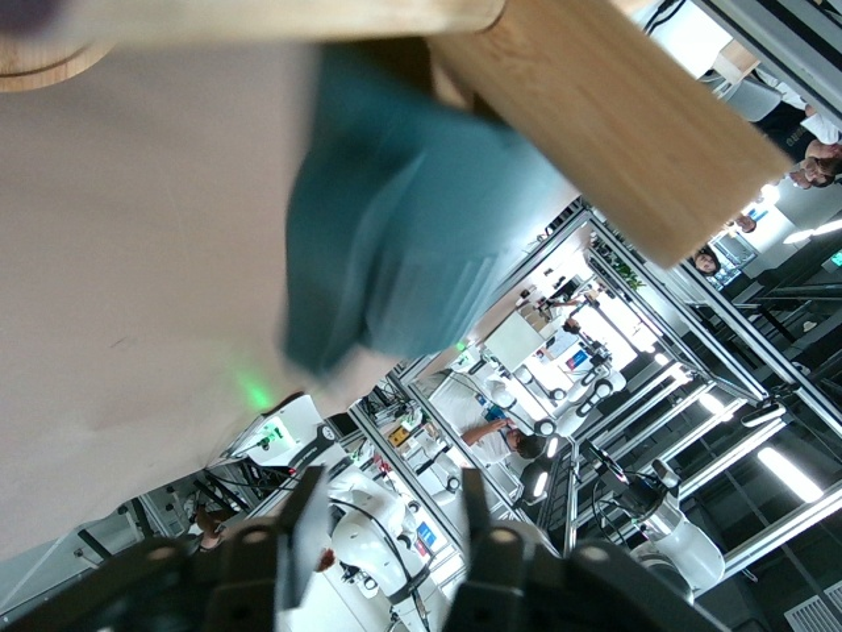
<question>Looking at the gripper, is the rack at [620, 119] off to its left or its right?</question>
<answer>right</answer>
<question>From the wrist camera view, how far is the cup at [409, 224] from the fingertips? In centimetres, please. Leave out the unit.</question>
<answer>9.8</answer>
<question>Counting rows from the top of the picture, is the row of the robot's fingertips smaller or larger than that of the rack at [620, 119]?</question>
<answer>larger</answer>
